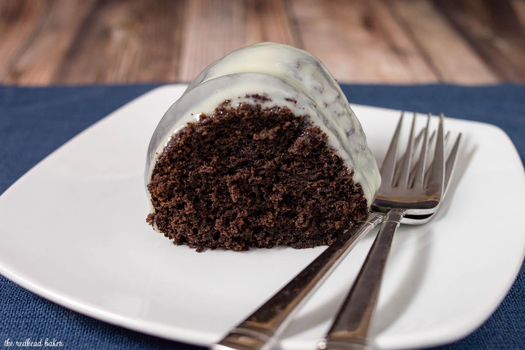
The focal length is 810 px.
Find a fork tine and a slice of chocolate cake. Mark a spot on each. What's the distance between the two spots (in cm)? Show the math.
Fork tine: pixel (437, 161), depth ≈ 31.2 cm
Slice of chocolate cake: pixel (259, 156), depth ≈ 27.5 cm
Gap across the image ≈ 6.8 cm
Depth gap = 31.2 − 27.5 = 3.7 cm
Straight-line distance = √(gap across the image² + depth gap²) = √(6.8² + 3.7²) = 7.7 cm
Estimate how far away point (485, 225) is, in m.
0.280
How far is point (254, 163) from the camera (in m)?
0.276
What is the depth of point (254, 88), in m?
0.266
